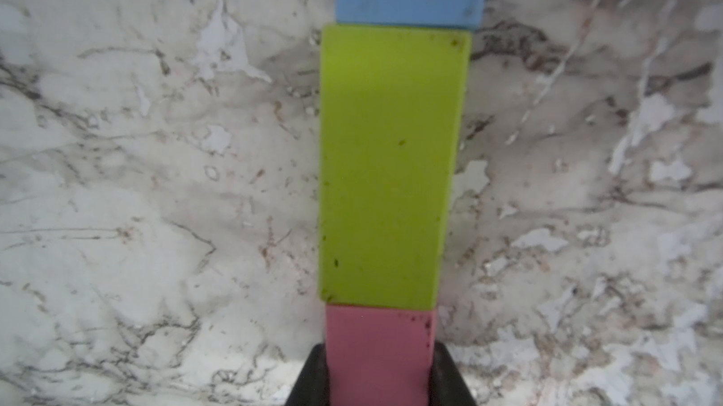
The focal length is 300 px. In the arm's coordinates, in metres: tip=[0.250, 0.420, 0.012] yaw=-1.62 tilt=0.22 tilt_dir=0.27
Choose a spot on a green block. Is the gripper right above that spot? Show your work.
Green block: pixel (394, 72)
Going straight down, the gripper lands at: (373, 363)
Error right in the picture ≈ 0.005 m
Error up in the picture ≈ 0.080 m
Picture right, in the arm's axes = (cos(yaw), sin(yaw)) = (cos(-1.62), sin(-1.62)) = (-0.049, -0.999)
Picture up, in the arm's axes = (-sin(yaw), cos(yaw)) = (0.999, -0.049)
Move = error right × picture right + error up × picture up = 0.005 × (-0.049, -0.999) + 0.080 × (0.999, -0.049) = (0.080, -0.009) m
Target = tip + move = (0.250, 0.420) + (0.080, -0.009) = (0.330, 0.411) m
Distance to move = √(0.080² + (-0.009)²) = 0.081 m
Lined up (within 0.02 m)? 0.081 ≥ 0.02, so no
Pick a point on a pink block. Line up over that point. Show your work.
Pink block: pixel (379, 345)
Going straight down, the gripper lands at: (373, 363)
Error right in the picture ≈ 0.003 m
Error up in the picture ≈ 0.017 m
Picture right, in the arm's axes = (cos(yaw), sin(yaw)) = (cos(-1.62), sin(-1.62)) = (-0.049, -0.999)
Picture up, in the arm's axes = (-sin(yaw), cos(yaw)) = (0.999, -0.049)
Move = error right × picture right + error up × picture up = 0.003 × (-0.049, -0.999) + 0.017 × (0.999, -0.049) = (0.017, -0.004) m
Target = tip + move = (0.250, 0.420) + (0.017, -0.004) = (0.267, 0.416) m
Distance to move = √(0.017² + (-0.004)²) = 0.017 m
Lined up to begin with (within 0.02 m)? 0.017 < 0.02, so yes
